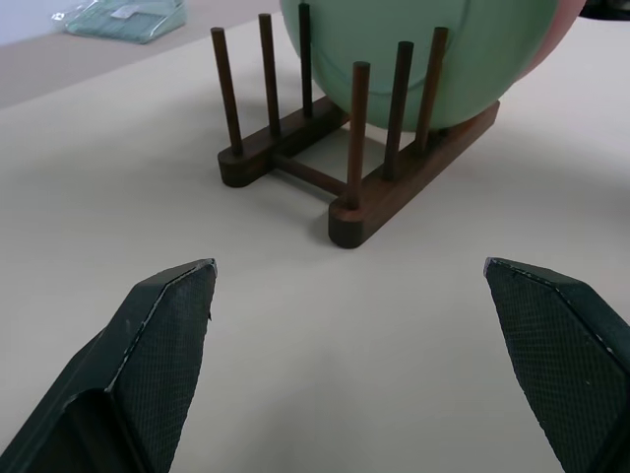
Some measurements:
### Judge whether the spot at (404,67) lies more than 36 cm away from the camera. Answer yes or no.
No.

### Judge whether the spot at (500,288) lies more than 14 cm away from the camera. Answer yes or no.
No.

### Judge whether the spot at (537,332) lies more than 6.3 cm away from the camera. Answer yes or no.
Yes.

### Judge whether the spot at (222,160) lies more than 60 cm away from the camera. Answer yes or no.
No.

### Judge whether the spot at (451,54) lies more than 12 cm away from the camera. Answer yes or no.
Yes.

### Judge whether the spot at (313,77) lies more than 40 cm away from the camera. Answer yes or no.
No.

